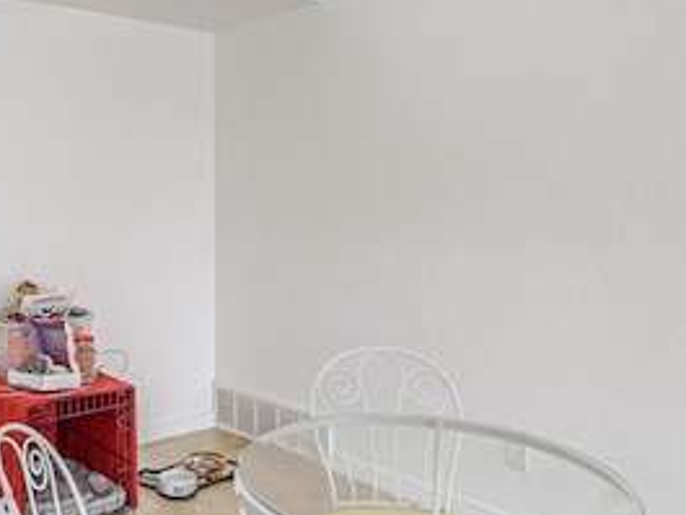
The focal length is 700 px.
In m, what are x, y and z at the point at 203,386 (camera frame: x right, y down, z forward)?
(-0.79, 0.70, 3.83)

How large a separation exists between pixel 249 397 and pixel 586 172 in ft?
6.47

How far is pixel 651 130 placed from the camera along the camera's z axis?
2.51 metres

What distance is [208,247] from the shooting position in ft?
12.5

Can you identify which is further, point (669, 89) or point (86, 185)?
point (86, 185)

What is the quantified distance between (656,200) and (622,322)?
41 cm

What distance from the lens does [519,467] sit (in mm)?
2038

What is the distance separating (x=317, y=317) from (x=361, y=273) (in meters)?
0.34

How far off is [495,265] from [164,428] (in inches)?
73.7

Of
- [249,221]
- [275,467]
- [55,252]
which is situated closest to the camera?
[275,467]

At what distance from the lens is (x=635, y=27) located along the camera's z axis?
2.50 m

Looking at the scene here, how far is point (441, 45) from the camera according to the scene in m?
2.92

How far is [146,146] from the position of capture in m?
3.45

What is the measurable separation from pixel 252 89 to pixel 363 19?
2.42 ft

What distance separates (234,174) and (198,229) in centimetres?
36

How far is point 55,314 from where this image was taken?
270 cm

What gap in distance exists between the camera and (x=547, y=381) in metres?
2.78

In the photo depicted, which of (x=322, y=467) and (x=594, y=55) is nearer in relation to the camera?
(x=322, y=467)

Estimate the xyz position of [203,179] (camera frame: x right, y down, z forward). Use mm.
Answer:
(-782, -427, 3758)

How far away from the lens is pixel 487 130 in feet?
9.30

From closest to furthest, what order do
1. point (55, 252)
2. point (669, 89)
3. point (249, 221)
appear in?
point (669, 89) → point (55, 252) → point (249, 221)

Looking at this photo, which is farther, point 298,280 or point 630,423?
point 298,280

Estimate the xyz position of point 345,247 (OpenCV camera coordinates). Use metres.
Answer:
(-0.02, -0.05, 3.28)
